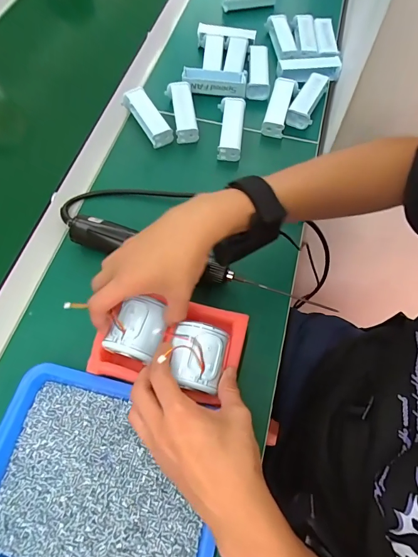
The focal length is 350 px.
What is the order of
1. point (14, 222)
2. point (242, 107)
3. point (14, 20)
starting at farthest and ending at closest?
point (14, 20) → point (14, 222) → point (242, 107)

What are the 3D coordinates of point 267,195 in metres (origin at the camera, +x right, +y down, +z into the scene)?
(0.050, -0.071, 0.296)

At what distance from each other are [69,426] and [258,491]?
20.4 centimetres

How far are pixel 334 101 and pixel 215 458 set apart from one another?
0.644 m

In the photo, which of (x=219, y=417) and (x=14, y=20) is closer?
(x=219, y=417)

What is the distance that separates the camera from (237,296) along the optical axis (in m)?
0.411

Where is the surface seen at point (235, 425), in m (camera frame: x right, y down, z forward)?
(0.021, 0.112, 0.274)

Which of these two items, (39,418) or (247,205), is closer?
(247,205)

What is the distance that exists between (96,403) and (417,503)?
0.949 feet

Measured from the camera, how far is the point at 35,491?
0.332 m

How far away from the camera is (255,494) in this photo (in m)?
0.244

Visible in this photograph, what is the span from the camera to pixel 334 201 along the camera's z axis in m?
0.331

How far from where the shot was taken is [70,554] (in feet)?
1.008

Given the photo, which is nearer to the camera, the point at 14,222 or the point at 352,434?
the point at 352,434

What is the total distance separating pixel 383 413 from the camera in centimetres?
34.4

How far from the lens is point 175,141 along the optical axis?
0.525 m

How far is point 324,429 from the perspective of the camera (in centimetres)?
41.0

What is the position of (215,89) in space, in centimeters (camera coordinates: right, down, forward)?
(1.1, -30.8, 56.2)

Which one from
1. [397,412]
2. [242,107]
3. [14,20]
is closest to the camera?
[397,412]

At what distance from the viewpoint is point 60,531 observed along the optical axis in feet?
1.037

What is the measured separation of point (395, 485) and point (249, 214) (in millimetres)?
248

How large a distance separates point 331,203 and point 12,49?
2122mm

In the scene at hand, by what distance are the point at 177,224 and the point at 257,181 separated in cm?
7.9
